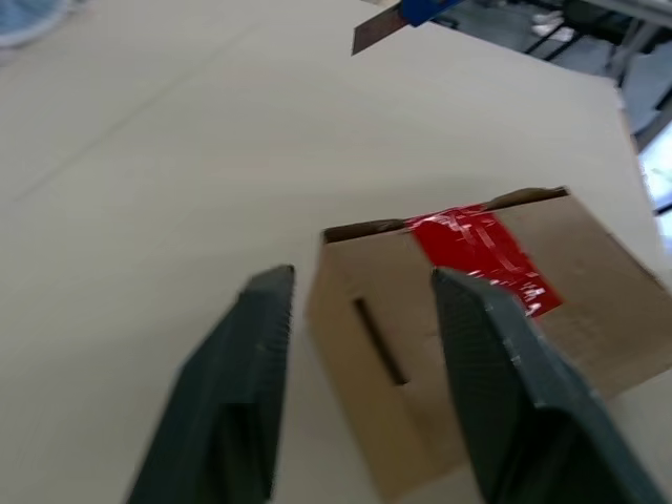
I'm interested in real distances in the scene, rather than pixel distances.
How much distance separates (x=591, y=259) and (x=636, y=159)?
0.912 ft

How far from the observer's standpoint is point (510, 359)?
6.3cm

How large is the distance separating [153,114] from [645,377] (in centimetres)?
33.4

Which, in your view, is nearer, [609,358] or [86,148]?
[609,358]

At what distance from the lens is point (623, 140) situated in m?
0.412

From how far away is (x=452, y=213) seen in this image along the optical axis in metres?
0.192

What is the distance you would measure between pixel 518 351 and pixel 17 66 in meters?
0.407

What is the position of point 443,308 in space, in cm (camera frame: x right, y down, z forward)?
(2.5, 1.3, 9.5)

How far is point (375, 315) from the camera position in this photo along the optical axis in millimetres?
152

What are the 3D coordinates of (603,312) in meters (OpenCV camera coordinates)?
(0.115, 0.026, 0.176)

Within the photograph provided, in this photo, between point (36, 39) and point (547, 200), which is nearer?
point (547, 200)

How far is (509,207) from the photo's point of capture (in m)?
0.203

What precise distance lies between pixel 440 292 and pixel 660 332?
141 mm

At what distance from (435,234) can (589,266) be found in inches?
2.98

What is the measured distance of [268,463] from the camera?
0.070 metres

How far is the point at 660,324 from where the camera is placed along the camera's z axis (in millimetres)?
177

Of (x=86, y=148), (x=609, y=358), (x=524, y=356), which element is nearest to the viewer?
(x=524, y=356)

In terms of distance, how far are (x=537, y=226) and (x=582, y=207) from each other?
0.037m

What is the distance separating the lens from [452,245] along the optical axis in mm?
180

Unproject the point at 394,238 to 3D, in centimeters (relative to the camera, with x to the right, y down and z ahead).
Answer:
(2.5, -0.6, 17.6)

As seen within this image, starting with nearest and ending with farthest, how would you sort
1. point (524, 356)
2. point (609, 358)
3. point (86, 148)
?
point (524, 356) < point (609, 358) < point (86, 148)

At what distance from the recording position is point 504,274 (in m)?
0.176
